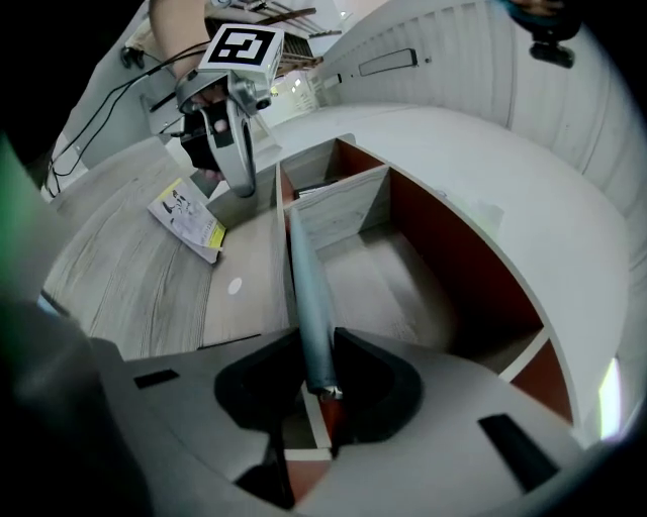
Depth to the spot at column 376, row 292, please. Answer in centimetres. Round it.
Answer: 26
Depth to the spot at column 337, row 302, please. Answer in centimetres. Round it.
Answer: 27
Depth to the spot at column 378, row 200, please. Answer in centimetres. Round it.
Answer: 29
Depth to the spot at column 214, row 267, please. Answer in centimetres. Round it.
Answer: 45
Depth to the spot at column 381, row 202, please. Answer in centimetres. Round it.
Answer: 29
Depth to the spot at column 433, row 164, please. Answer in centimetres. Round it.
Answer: 42
